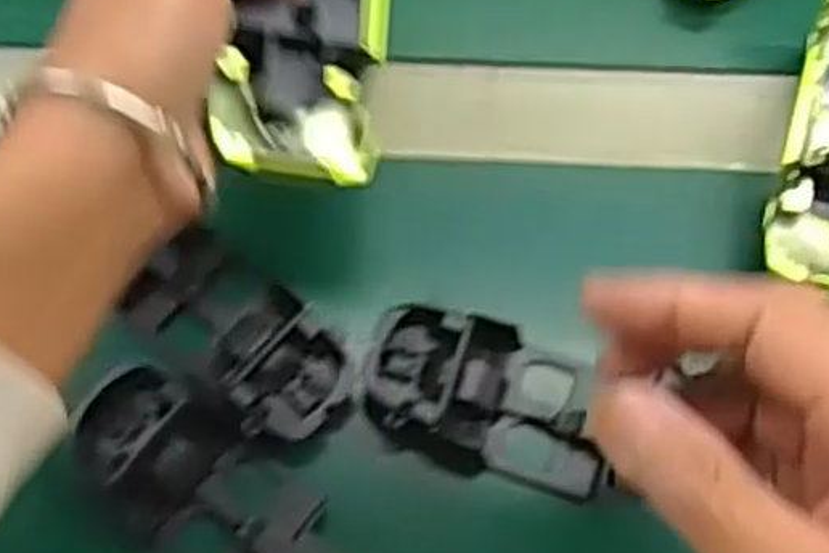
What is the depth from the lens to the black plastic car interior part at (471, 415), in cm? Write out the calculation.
Edges: (360, 404), (604, 462)
Actual size parallel to the image plane ≈ 8.3 cm
Size in the image = √((604 - 360)² + (462 - 404)²) = 251 px
Focal length ≈ 1100 px
Depth = focal length · actual size / size in the image = 1100 · 8.3 / 251 = 36.4 cm
